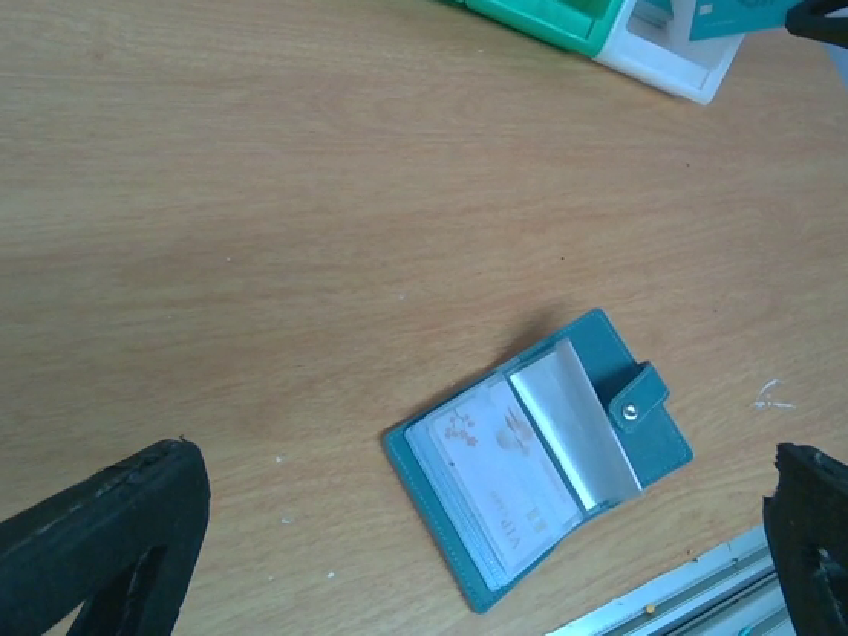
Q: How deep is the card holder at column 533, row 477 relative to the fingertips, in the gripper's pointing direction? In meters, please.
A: 0.178 meters forward.
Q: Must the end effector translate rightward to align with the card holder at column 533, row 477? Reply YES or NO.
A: YES
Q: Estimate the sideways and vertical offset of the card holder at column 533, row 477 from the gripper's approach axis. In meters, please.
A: 0.025 meters right; 0.181 meters down.
